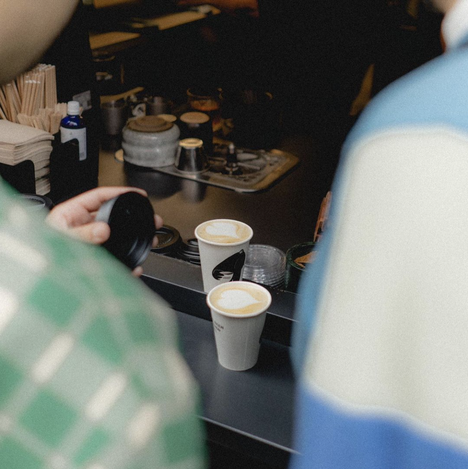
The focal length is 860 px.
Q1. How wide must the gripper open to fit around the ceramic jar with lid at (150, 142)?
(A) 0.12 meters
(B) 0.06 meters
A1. A

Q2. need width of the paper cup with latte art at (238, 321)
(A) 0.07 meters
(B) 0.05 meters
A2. A

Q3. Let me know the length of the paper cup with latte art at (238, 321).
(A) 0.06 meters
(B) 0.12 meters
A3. B

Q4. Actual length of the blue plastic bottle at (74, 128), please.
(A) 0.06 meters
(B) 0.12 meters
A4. B

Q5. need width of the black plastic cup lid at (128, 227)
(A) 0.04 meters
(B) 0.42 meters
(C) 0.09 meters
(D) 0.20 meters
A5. C

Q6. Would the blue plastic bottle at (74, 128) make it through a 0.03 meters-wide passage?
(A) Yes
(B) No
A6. B

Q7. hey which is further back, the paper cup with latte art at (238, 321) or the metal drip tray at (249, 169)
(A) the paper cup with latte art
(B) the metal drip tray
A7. B

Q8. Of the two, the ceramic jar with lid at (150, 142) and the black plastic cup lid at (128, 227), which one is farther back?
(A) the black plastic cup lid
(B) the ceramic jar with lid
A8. B

